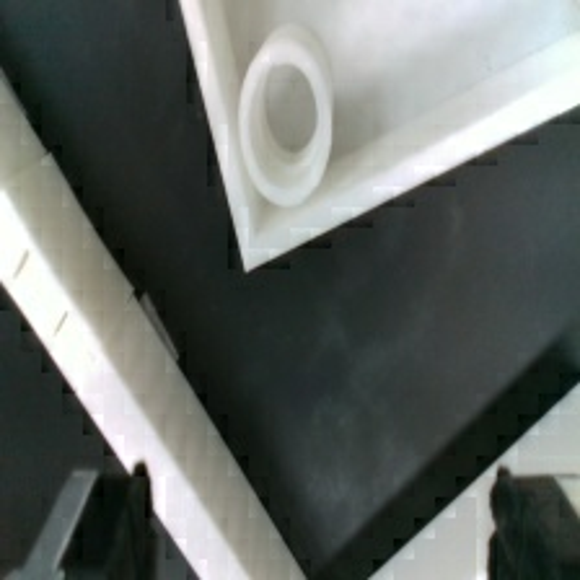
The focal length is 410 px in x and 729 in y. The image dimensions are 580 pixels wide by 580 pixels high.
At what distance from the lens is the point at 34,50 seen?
0.173 m

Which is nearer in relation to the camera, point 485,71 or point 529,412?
point 485,71

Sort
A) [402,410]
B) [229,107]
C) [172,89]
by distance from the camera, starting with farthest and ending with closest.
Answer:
[402,410], [172,89], [229,107]

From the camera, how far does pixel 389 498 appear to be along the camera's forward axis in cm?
21.2

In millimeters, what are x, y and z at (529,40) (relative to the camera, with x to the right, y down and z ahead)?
(88, -51, 153)

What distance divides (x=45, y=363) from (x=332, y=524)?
0.158 meters

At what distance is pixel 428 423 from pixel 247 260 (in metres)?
0.103

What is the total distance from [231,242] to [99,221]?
6.2 centimetres

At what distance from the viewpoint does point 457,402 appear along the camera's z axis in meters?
0.194

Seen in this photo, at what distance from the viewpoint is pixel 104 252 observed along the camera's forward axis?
0.621 ft

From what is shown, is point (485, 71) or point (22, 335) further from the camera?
point (22, 335)

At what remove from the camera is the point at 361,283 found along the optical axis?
7.29 inches

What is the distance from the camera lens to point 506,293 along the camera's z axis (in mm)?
179

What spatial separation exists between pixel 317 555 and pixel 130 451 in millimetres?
105

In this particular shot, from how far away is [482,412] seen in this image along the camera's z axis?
0.194 m

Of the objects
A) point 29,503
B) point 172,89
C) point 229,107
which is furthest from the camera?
point 29,503

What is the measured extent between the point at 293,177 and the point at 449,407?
0.335 feet

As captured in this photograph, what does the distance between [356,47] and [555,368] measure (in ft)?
0.401

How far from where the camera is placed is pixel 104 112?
0.580 feet

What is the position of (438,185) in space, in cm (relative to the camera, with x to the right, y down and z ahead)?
(6.0, -2.4, 17.1)

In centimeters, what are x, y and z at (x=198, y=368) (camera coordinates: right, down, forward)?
(-4.8, 2.4, 20.6)

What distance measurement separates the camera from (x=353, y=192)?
0.477 feet
